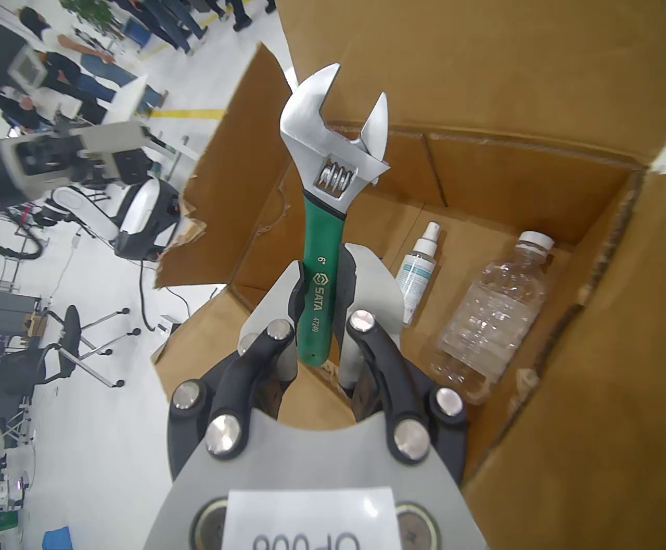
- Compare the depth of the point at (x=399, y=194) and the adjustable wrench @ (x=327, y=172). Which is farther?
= point at (x=399, y=194)
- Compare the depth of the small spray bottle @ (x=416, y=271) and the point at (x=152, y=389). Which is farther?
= point at (x=152, y=389)
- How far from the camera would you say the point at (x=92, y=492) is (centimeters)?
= 180.2
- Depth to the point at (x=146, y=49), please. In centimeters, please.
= 393.0
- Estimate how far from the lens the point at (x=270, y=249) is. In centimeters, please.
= 33.7
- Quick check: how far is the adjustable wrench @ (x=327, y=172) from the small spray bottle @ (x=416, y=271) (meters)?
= 0.198
